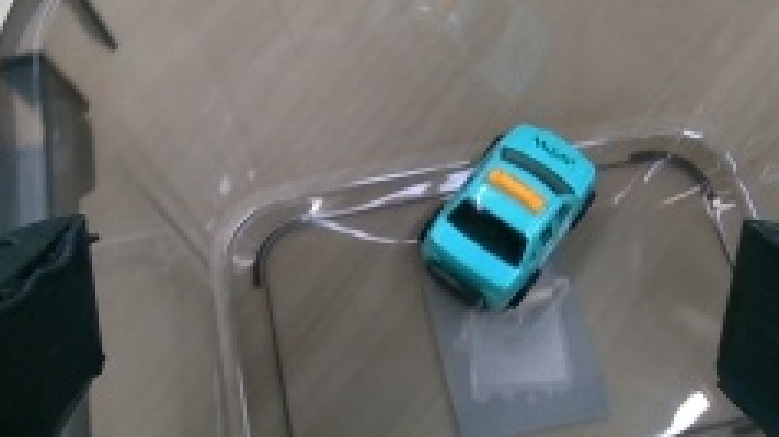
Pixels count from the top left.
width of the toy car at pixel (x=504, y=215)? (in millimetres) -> 37 mm
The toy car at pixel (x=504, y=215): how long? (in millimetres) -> 63 mm
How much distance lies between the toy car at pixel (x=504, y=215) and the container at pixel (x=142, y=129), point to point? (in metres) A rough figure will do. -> 0.12 m
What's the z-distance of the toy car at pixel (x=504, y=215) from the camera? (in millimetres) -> 234 mm
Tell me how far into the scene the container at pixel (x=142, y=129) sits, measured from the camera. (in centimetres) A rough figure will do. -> 20 cm
